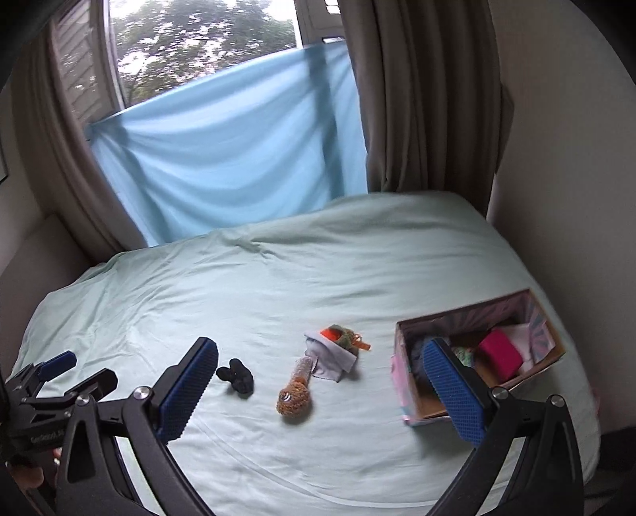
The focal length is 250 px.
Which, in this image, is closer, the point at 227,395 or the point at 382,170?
the point at 227,395

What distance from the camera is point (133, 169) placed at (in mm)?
844

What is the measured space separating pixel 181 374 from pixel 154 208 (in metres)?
1.262

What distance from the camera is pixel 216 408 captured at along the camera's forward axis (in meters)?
0.418

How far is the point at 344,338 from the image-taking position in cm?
44.3

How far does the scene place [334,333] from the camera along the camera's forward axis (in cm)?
45.5

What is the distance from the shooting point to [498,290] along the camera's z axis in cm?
48.6

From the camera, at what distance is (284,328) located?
1.776 ft

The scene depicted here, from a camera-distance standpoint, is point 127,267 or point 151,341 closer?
point 151,341

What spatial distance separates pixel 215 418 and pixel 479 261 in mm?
744

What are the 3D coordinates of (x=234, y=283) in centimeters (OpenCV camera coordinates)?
(-24.1, 3.2, 67.0)

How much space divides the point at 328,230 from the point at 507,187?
715 mm

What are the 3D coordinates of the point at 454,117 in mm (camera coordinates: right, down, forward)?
(503, -570, 658)

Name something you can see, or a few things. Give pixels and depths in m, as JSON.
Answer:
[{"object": "cardboard box", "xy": [410, 381], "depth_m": 0.319}]

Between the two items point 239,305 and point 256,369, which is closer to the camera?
point 256,369

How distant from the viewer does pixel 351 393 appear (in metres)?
0.414

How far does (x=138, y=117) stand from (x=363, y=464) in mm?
1380

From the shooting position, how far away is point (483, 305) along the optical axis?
0.376 metres
